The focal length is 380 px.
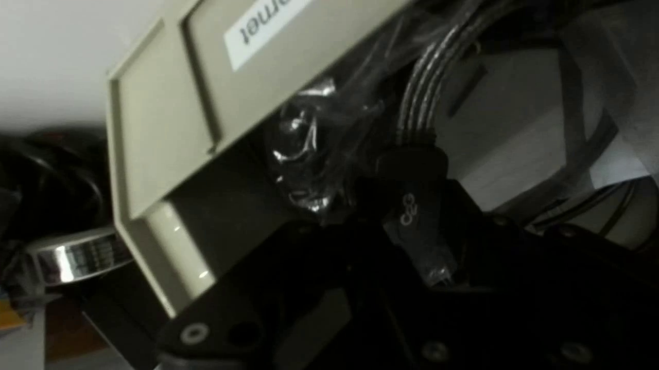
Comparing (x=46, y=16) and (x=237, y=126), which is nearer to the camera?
(x=237, y=126)

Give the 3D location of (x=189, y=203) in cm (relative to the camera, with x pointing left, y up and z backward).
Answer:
(5.1, -0.6, -13.6)

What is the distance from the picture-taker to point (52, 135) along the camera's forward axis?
0.698ft

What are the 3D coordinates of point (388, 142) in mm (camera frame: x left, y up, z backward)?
(-22, 17, -144)

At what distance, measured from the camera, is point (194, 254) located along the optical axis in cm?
12.8

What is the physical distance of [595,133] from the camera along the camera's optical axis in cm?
17.8

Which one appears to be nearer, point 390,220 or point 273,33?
point 273,33

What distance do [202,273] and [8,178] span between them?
0.147 metres

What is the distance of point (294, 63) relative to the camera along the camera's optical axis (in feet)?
0.289

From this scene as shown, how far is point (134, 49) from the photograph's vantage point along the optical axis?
0.128 meters

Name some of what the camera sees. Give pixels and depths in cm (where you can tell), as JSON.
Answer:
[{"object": "beige bin", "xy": [154, 128], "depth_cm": 12.4}, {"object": "black cable", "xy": [411, 167]}]

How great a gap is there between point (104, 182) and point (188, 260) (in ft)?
0.427

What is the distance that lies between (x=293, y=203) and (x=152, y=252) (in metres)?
0.060

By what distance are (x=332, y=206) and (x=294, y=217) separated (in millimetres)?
19

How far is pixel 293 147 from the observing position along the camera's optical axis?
0.153m

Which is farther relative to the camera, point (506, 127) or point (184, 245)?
point (506, 127)

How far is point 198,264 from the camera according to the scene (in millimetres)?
128

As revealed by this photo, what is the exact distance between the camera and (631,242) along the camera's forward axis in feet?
0.685
